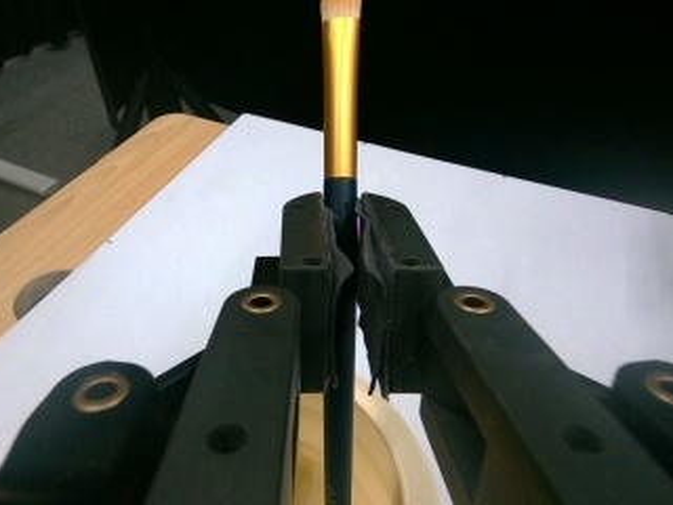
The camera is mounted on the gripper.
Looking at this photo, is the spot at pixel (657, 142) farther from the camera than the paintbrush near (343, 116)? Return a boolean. true
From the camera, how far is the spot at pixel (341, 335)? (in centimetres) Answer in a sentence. From the viewpoint of this photo, the spot at pixel (341, 335) is 10.3 centimetres away.
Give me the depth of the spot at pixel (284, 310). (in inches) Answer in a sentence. Along the camera's viewing axis, the spot at pixel (284, 310) is 3.0 inches out.
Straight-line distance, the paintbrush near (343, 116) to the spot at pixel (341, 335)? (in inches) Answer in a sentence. The real-world distance between the paintbrush near (343, 116) and the spot at pixel (341, 335) is approximately 2.0 inches.
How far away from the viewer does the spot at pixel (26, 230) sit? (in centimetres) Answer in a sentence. The z-distance from the camera to the spot at pixel (26, 230) is 34.7 centimetres.
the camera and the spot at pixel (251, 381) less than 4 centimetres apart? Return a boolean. false
